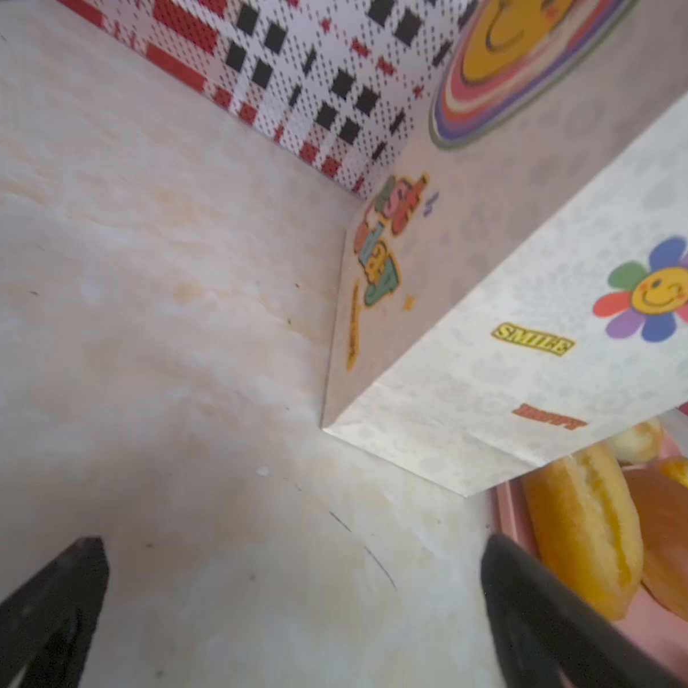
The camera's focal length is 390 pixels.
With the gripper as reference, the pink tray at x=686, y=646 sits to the right.
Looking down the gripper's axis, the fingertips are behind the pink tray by 8 cm.
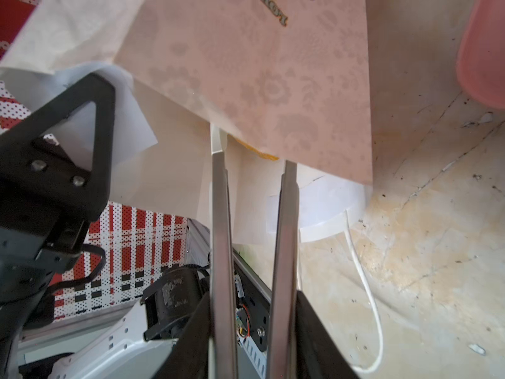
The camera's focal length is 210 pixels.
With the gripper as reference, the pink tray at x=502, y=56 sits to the right.
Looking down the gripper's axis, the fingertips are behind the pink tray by 8 cm.
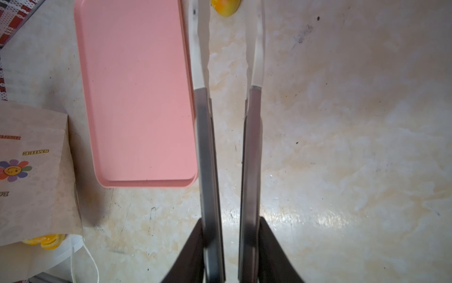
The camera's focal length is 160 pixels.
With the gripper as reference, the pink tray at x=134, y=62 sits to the left.
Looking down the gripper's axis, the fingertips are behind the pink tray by 26 cm.
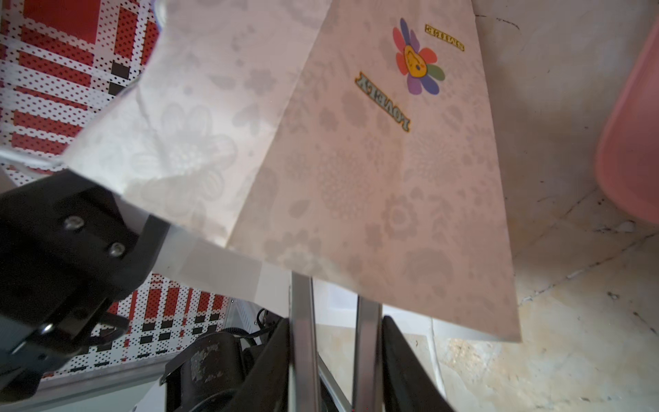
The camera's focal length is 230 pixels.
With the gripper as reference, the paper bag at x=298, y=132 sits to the left.
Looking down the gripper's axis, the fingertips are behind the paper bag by 2 cm.
